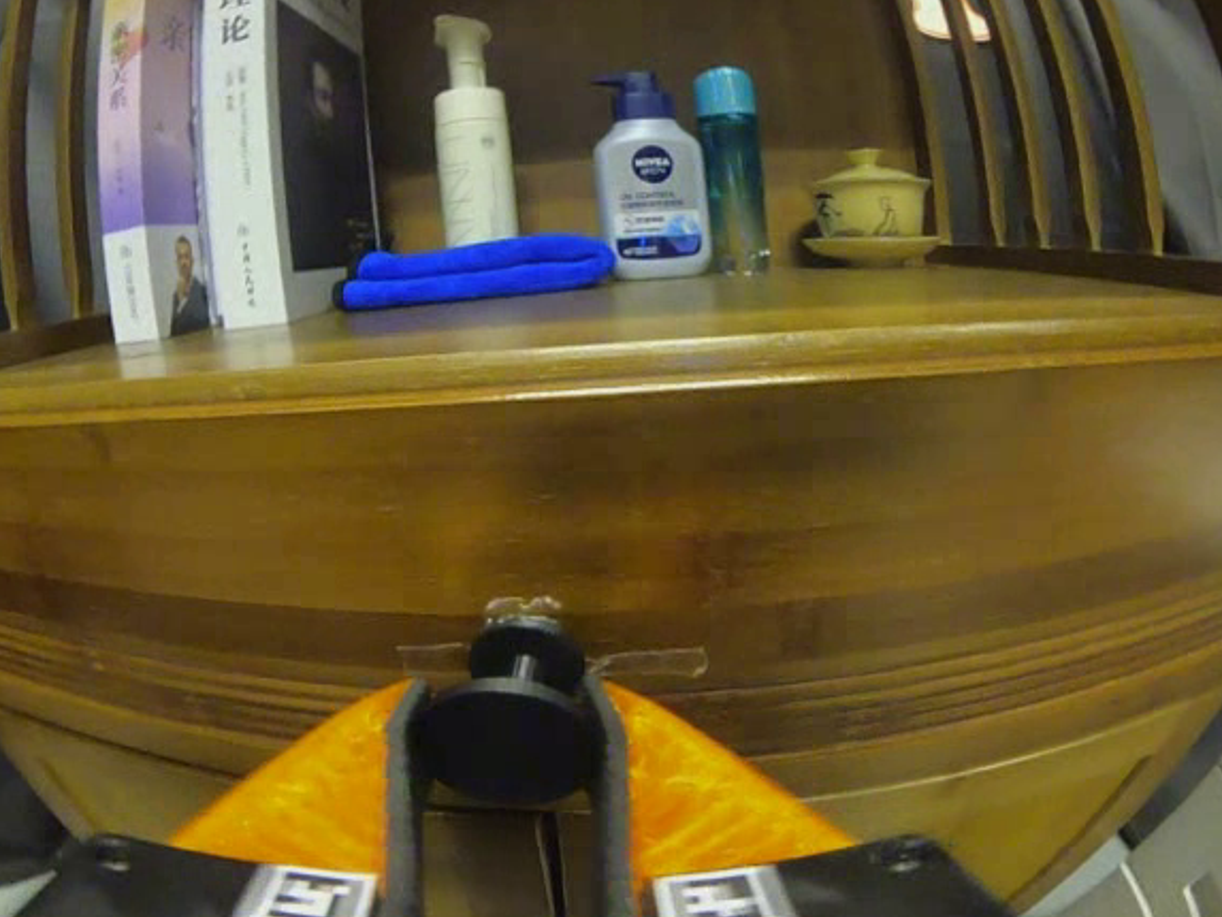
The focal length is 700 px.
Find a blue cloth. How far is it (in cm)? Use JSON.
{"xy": [576, 271], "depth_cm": 32.9}
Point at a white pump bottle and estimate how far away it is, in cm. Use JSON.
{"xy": [472, 105], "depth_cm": 36.1}
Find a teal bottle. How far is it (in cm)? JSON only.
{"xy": [728, 122], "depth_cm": 35.3}
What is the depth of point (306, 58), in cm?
31.7
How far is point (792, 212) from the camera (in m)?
0.447
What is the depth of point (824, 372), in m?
0.140
